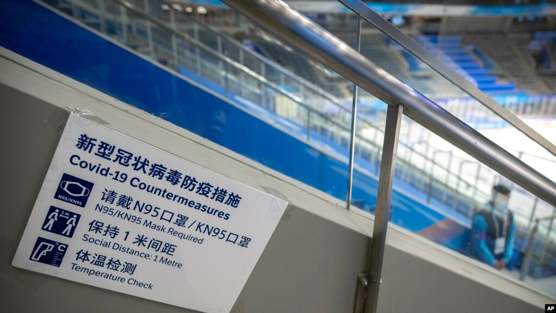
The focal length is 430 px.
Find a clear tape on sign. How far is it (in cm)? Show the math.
Pixel: (87, 115)
Opposite edges: (64, 106), (110, 124)
Size in pixels = √((110 − 64)² + (124 − 106)²) = 49 px
Actual size ≈ 7.9 cm
Distance = focal length × actual size ÷ size in pixels = 430 × 7.9 ÷ 49 = 69.3 cm
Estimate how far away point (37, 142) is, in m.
0.695
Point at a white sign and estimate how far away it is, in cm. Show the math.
Pixel: (145, 221)
Opposite edges: (39, 197), (261, 250)
Size in pixels = √((261 − 39)² + (250 − 197)²) = 228 px
Actual size ≈ 40.1 cm
Distance = focal length × actual size ÷ size in pixels = 430 × 40.1 ÷ 228 = 75.6 cm
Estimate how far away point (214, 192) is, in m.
0.776
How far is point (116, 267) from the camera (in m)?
0.768
